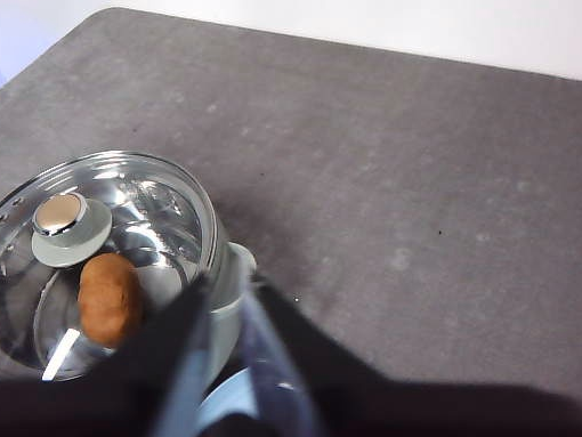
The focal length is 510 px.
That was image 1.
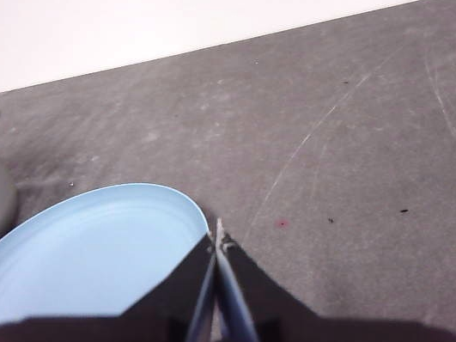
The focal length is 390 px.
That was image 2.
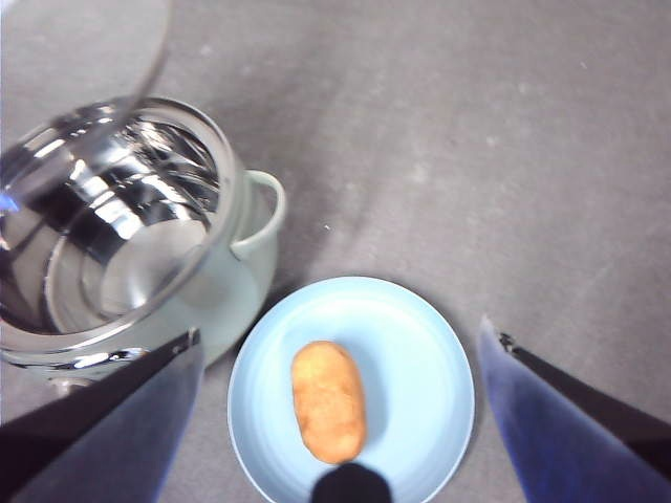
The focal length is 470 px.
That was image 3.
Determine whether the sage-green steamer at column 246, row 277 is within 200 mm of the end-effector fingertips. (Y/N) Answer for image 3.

N.

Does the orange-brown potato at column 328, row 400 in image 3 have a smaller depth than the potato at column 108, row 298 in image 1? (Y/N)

Y.

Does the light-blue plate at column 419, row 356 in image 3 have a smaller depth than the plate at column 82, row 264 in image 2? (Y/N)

N.

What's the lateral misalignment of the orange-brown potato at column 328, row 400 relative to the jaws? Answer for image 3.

Left 11 mm.

